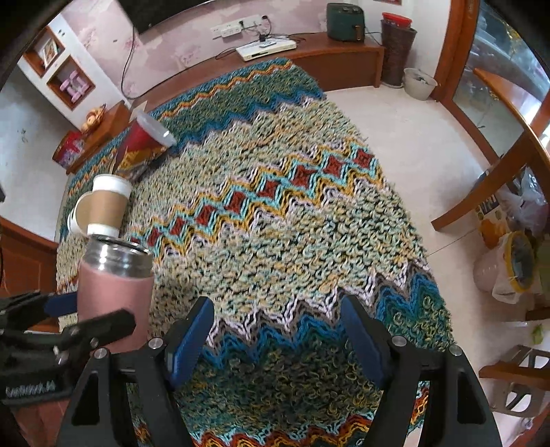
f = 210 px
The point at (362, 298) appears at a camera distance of 187 mm.
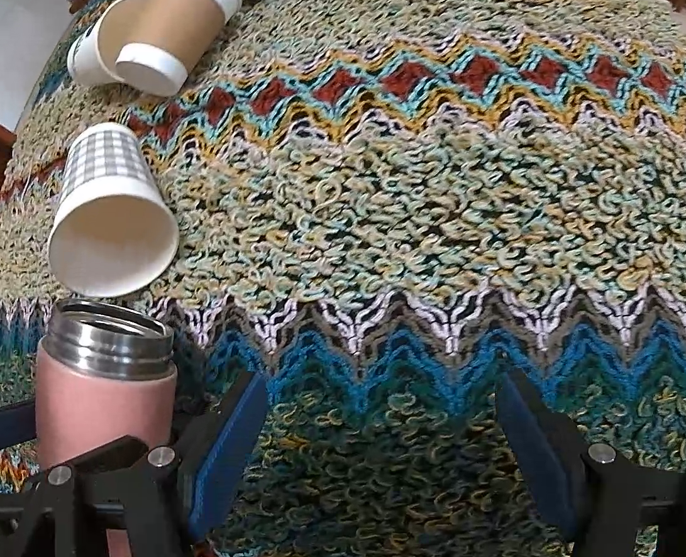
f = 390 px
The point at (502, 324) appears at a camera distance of 157 mm.
